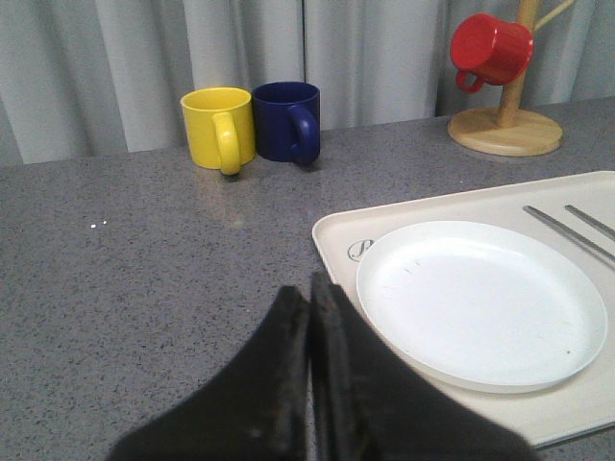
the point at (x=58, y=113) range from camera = 62.1 centimeters
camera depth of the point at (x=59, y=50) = 60.1 centimeters
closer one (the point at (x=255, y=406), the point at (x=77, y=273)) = the point at (x=255, y=406)
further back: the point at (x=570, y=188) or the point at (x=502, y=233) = the point at (x=570, y=188)
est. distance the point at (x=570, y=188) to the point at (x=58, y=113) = 63.3 centimeters
